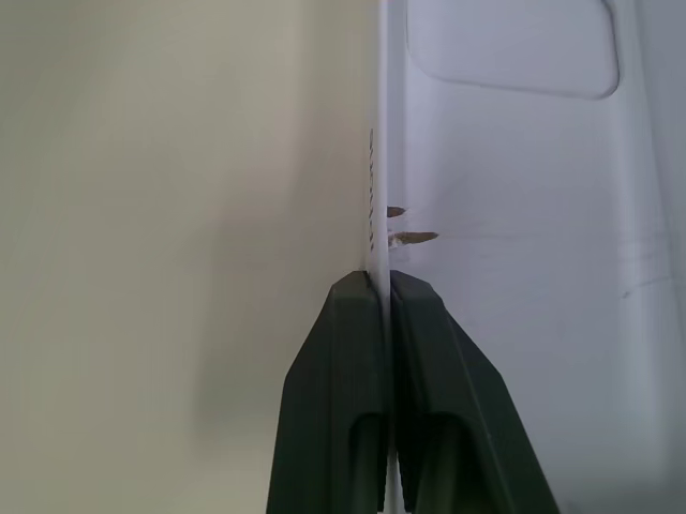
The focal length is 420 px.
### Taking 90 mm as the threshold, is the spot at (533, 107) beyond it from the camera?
Yes.

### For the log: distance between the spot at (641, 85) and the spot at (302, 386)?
146 mm.

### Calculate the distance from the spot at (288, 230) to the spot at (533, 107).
81 mm.

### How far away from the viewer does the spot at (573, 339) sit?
112 mm.

